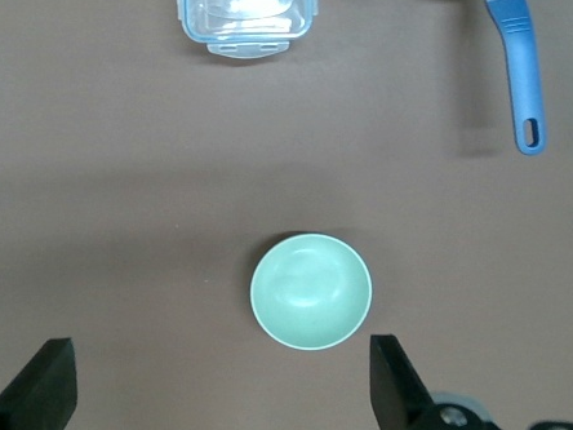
Does a 10 cm opening suffice to grasp the green bowl across its width? Yes or no? -> No.
How far does the camera sit from the green bowl (centimeters)? -> 61.1 cm.
